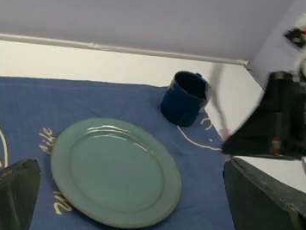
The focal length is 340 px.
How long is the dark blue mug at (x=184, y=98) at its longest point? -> 0.121m
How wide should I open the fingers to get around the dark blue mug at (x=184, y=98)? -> 0.082m
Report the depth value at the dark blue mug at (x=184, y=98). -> 0.666m
